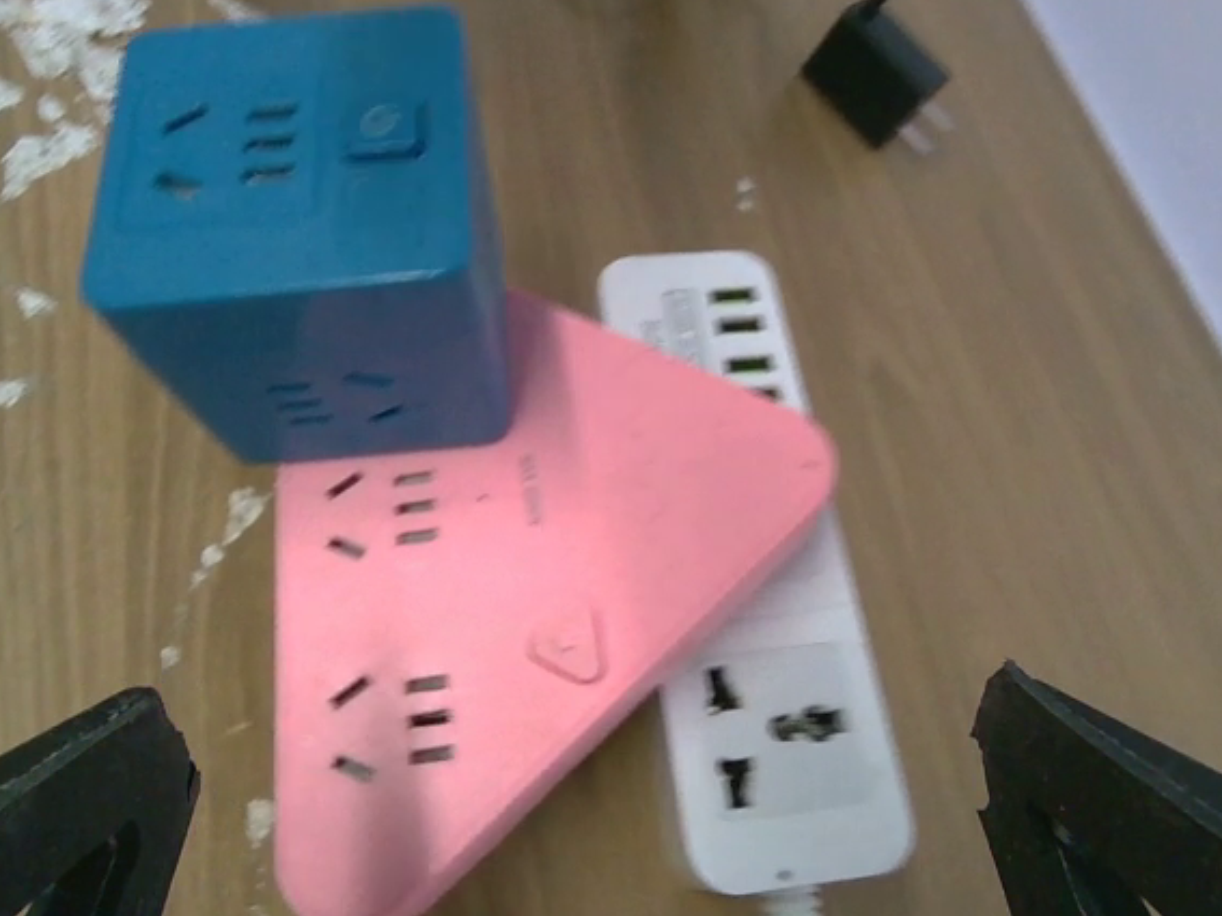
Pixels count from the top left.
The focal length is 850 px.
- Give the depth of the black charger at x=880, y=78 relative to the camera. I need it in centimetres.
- ~34.1 centimetres
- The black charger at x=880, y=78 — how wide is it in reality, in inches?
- ~1.9 inches
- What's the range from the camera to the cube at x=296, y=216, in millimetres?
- ~126 millimetres
